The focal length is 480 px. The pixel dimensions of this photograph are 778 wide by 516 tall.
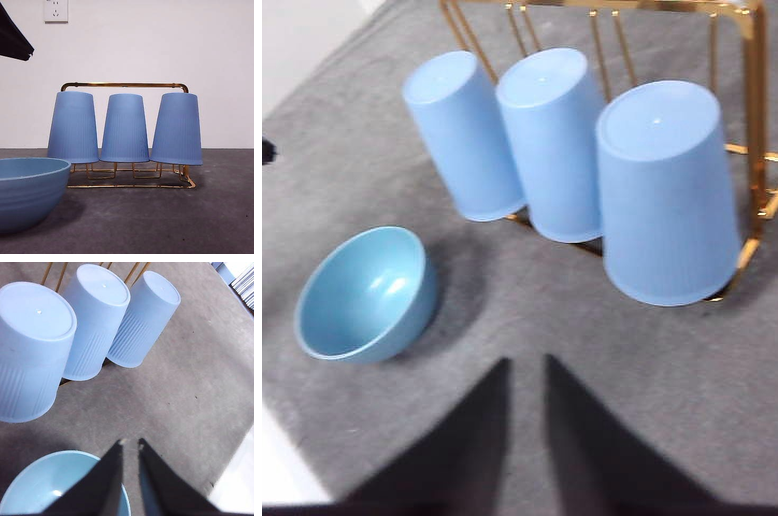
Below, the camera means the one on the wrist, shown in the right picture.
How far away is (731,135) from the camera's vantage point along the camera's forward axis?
0.39m

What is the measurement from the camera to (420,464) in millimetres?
76

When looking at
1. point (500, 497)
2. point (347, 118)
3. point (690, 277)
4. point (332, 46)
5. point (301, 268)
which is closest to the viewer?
point (690, 277)

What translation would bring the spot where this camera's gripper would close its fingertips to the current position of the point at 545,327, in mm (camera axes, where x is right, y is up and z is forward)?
(17, -23, 242)

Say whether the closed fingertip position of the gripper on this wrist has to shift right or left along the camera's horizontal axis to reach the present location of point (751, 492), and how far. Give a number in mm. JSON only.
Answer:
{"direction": "right", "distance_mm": 120}

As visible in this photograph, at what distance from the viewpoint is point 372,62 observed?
75.4cm

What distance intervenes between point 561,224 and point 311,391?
0.27 meters

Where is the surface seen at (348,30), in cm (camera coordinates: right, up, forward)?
(-30.1, 40.0, 85.9)

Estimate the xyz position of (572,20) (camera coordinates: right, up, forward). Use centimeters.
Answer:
(6.4, 28.5, 58.1)

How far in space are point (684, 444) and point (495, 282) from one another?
19.4 centimetres

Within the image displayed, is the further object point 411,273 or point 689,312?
point 411,273

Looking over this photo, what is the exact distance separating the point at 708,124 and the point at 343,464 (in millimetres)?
348

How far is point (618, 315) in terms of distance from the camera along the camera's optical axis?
34.4cm

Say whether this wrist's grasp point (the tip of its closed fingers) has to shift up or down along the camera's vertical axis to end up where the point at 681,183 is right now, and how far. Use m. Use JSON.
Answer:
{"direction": "up", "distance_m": 0.064}

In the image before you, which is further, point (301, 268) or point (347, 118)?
point (347, 118)

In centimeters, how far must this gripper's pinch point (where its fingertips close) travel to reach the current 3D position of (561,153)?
19.4

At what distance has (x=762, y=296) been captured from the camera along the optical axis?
309mm

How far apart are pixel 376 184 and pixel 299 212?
115mm

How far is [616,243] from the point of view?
27.1 centimetres

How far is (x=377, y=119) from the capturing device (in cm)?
65.0

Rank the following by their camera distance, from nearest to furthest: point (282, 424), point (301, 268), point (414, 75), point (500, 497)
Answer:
point (500, 497) → point (414, 75) → point (282, 424) → point (301, 268)

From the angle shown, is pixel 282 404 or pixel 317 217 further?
pixel 317 217

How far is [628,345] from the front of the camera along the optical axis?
0.33 m

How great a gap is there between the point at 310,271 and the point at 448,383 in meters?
0.24

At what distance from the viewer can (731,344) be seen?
301 mm

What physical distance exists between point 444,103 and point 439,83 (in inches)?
0.74

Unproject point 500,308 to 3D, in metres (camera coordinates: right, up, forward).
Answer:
(-0.015, -0.041, 0.393)
